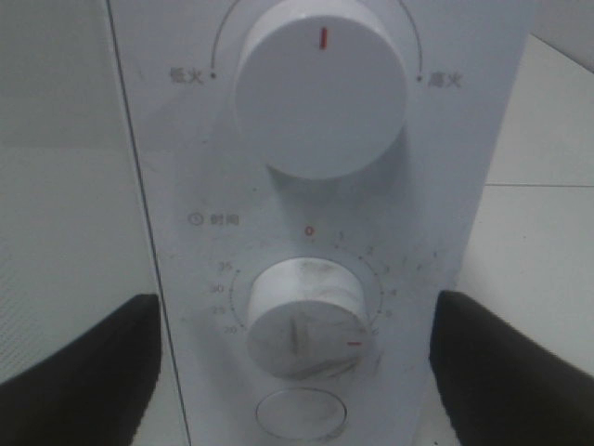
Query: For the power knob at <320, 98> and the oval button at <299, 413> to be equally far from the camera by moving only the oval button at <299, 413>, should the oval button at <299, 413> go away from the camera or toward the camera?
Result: toward the camera
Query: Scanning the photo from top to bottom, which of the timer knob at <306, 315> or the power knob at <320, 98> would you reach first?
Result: the power knob
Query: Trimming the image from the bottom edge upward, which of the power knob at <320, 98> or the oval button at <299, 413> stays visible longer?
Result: the power knob
